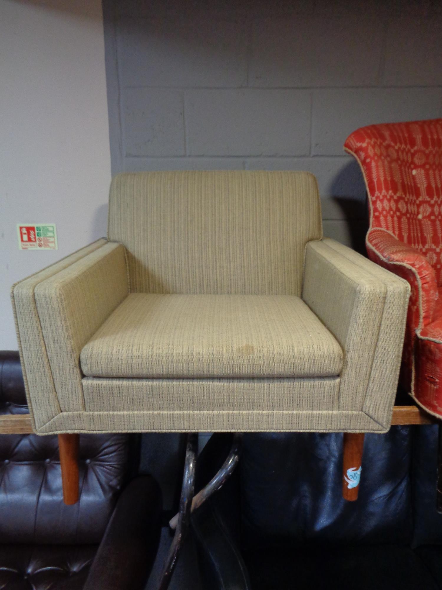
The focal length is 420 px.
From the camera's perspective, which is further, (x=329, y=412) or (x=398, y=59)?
(x=398, y=59)

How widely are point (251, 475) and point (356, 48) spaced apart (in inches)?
57.6

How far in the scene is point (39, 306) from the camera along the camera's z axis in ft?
2.70

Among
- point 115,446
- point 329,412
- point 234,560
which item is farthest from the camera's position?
point 115,446

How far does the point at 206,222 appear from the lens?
1.31 metres

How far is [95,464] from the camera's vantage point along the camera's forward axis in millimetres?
1295

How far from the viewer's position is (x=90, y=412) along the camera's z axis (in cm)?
89

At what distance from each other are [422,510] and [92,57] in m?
1.85

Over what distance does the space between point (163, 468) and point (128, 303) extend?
2.56ft

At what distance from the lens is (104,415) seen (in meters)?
0.89

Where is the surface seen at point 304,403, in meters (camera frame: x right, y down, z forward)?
(0.18, 0.23, 0.89)

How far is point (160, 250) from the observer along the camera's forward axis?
4.30 feet

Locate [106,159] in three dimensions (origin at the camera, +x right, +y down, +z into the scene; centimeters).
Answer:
(-41, -49, 152)

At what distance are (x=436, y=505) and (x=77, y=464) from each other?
85cm

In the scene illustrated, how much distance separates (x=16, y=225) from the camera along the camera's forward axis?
5.09ft

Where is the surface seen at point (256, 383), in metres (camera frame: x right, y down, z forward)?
(0.07, 0.19, 0.88)

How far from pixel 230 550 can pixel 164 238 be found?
89 cm

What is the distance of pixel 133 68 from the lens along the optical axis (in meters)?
1.44

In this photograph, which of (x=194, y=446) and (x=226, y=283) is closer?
(x=194, y=446)

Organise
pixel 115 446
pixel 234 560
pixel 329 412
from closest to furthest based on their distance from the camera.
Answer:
pixel 329 412, pixel 234 560, pixel 115 446

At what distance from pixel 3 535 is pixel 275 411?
938 millimetres

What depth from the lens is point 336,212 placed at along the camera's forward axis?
158 centimetres
